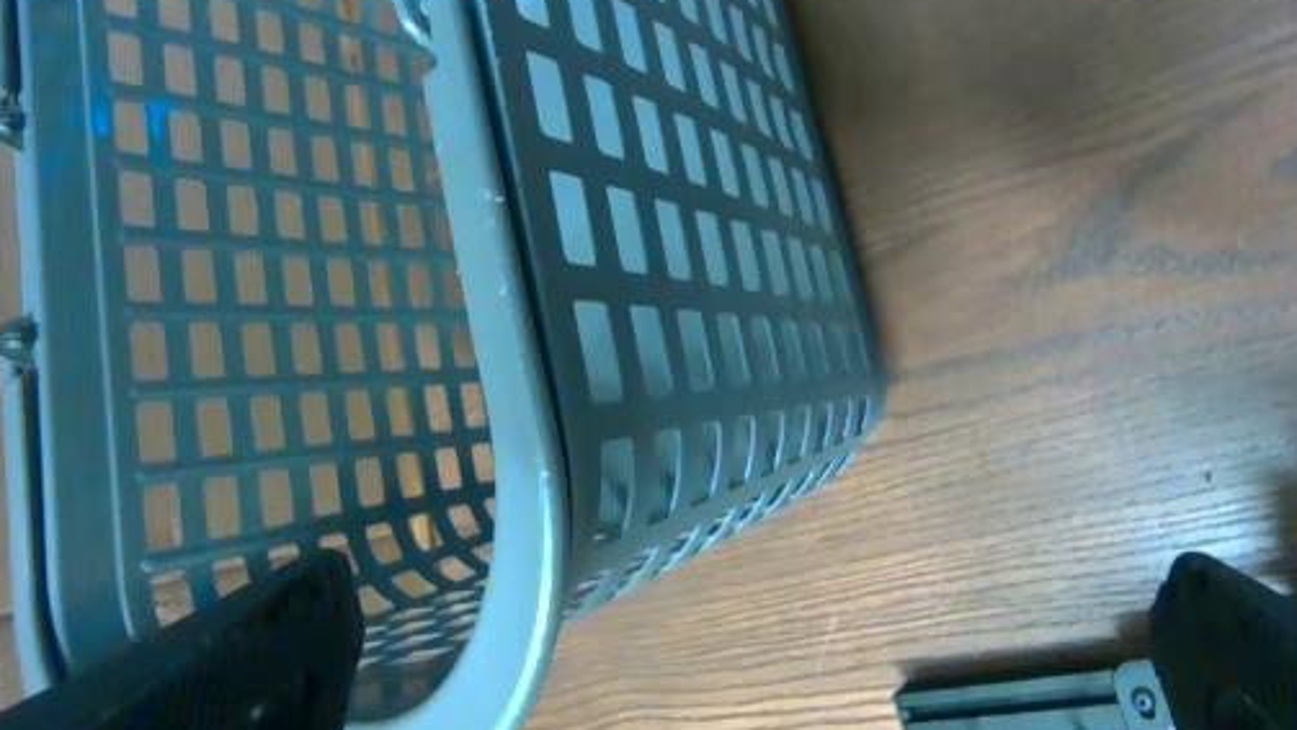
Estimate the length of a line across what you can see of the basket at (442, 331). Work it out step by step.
True size ≈ 31.2 cm
Edges: (27, 299), (862, 299)
Size in pixels = 862 − 27 = 835 px
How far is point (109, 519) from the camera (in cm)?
26.9
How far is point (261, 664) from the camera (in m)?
0.08
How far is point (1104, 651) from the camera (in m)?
0.36
